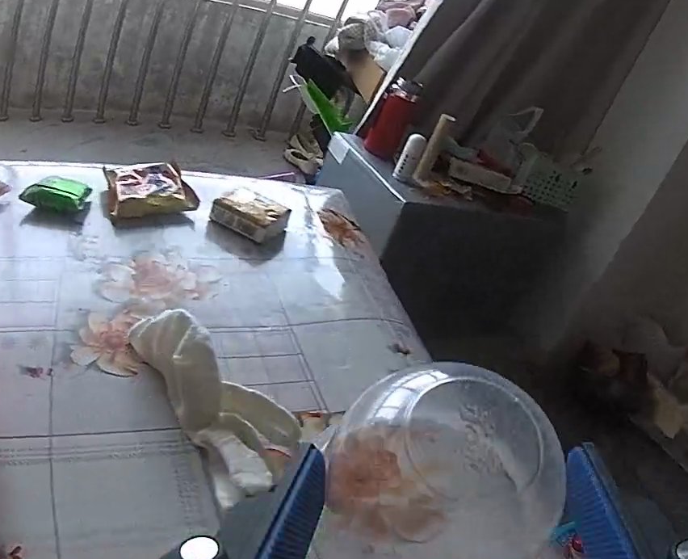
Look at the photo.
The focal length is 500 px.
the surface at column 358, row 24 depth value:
58.2 inches.
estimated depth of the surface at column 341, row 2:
74.3 inches.
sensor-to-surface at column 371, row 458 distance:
4.5 inches.
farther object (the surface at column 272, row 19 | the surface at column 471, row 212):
The surface at column 272, row 19.
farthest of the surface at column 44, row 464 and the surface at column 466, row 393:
The surface at column 44, row 464.
